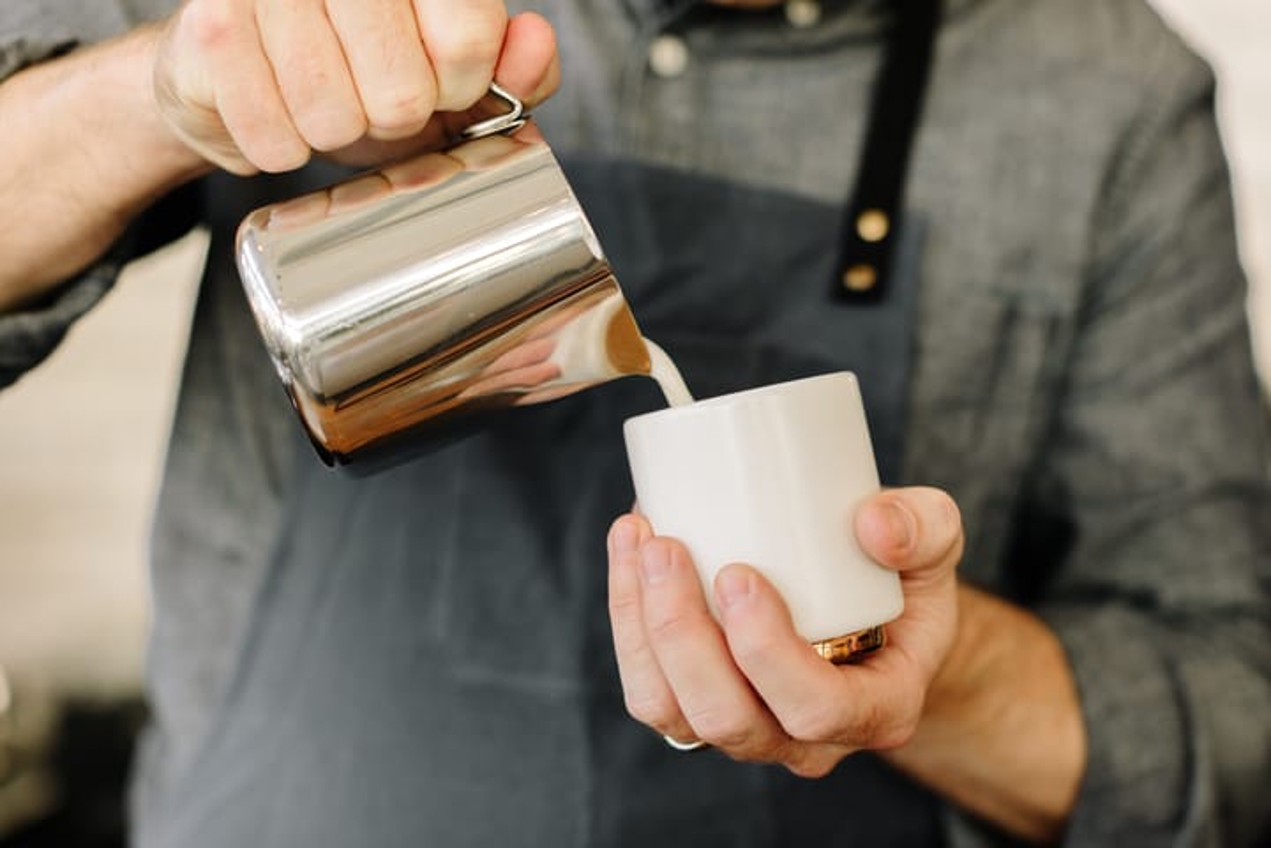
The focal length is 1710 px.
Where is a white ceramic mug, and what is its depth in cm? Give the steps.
Pixel: (775, 499)
Endpoints: (684, 407), (888, 619)
Span in pixels = sqrt((888 - 684)^2 + (619 - 407)^2) = 294 px
Real span: about 8.9 cm
Distance = focal length * real span / span in pixels = 1710 * 8.9 / 294 = 51.8 cm
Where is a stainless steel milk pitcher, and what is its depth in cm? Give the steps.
Pixel: (435, 294)
Endpoints: (262, 333), (604, 258)
Span in pixels = sqrt((604 - 262)^2 + (333 - 258)^2) = 350 px
Real span: about 10.6 cm
Distance = focal length * real span / span in pixels = 1710 * 10.6 / 350 = 51.8 cm
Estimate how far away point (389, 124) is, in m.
0.521
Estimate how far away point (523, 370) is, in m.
0.534
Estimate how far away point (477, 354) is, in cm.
52.5
